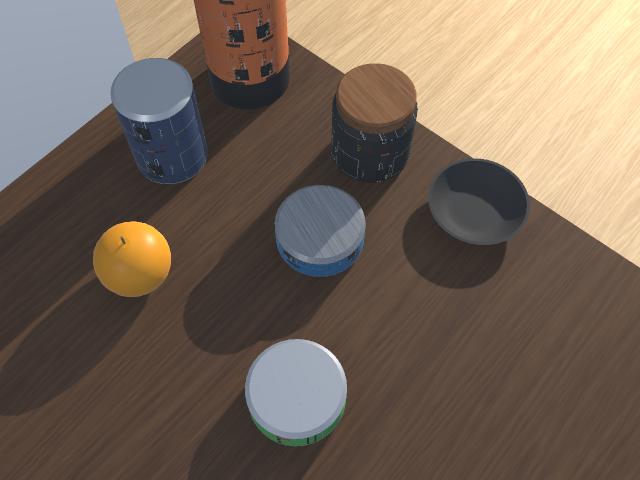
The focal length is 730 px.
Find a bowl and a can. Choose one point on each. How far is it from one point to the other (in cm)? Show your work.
Bowl: pixel (479, 201), depth ≈ 72.2 cm
Can: pixel (320, 230), depth ≈ 67.1 cm
Offset in the image plane ≈ 16.1 cm
Depth offset = 72.2 − 67.1 = 5.1 cm
Total distance = √(offset in the image plane² + depth offset²) = √(16.1² + 5.1²) = 16.9 cm
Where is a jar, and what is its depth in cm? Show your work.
Position in the image: (373, 122)
Edges: (372, 182), (376, 63)
Size in pixels = √((376 − 372)² + (182 − 63)²) = 119 px
Real size ≈ 11.6 cm
Depth = focal length × real size / size in pixels = 730 × 11.6 / 119 = 71.2 cm
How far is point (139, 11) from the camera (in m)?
1.94
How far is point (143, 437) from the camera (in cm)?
61.6
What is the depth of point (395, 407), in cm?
62.8
